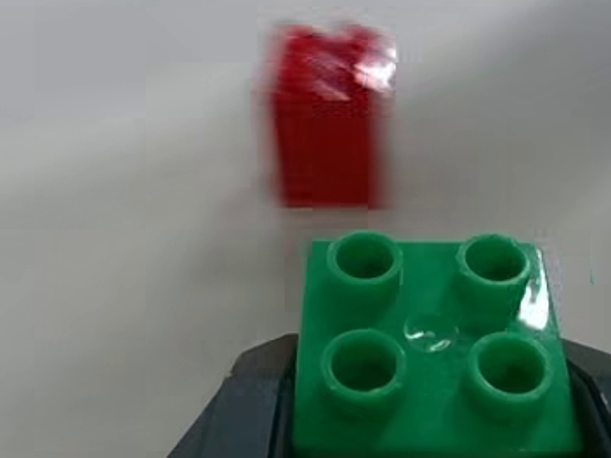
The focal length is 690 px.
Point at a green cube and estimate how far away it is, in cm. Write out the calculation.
Position in the image: (424, 399)
Endpoints: (297, 400), (572, 404)
Size in the image = sqrt((572 - 297)**2 + (404 - 400)**2) = 275 px
True size ~ 3.1 cm
Depth = focal length * true size / size in the image = 690 * 3.1 / 275 = 7.8 cm
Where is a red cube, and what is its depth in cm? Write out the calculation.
Position in the image: (327, 113)
Endpoints: (331, 32), (331, 207)
Size in the image = 207 - 32 = 175 px
True size ~ 4.8 cm
Depth = focal length * true size / size in the image = 690 * 4.8 / 175 = 18.9 cm
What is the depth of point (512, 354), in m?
0.080
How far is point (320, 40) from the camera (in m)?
0.188
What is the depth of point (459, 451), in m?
0.074
